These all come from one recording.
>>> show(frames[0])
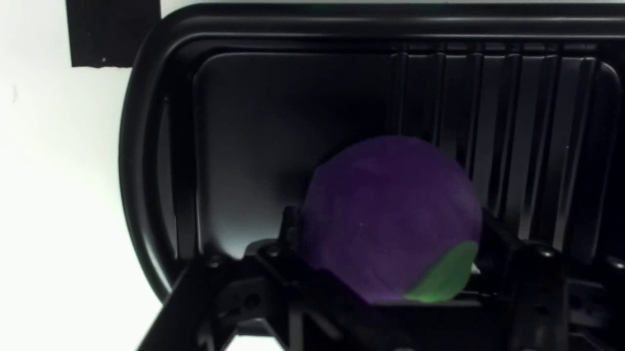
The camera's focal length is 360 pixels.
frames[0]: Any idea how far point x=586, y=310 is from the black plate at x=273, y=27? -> Close to 6.0 in.
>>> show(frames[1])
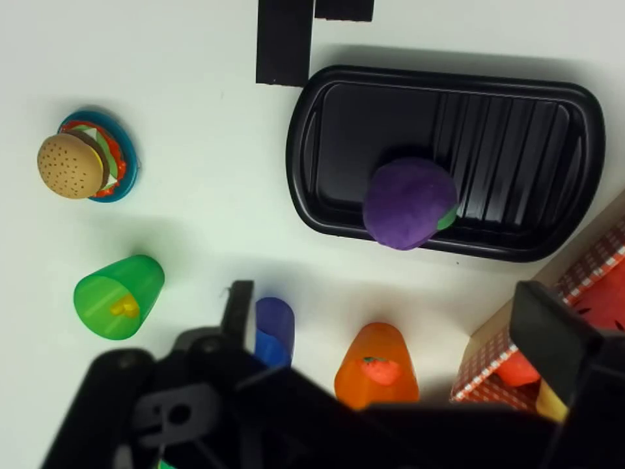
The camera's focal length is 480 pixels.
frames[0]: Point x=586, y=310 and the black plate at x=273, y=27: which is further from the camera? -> the black plate at x=273, y=27
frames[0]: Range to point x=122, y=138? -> About 6.4 in from the camera.
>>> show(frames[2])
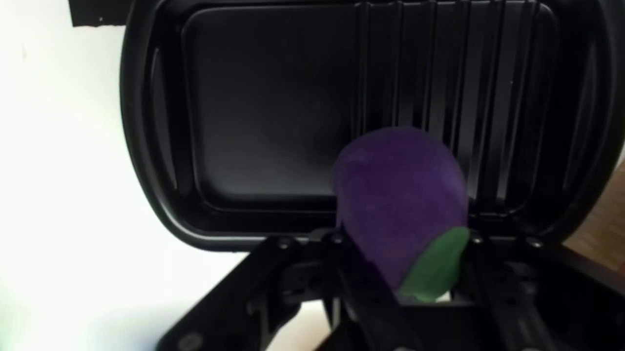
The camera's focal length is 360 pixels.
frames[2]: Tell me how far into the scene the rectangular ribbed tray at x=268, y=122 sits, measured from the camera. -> Maybe 8.5 in.
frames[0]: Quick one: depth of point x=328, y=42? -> Around 6.1 in.
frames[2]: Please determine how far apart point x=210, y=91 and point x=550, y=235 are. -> Roughly 8.1 in.
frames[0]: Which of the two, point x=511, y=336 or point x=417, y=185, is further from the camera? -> It's point x=417, y=185.
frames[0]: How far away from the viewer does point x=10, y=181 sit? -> It's 8.0 in away.
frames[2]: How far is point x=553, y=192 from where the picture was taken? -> The camera is 7.8 in from point x=553, y=192.
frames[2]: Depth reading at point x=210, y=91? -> About 8.4 in from the camera.
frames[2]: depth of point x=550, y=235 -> I'd say 7.6 in.
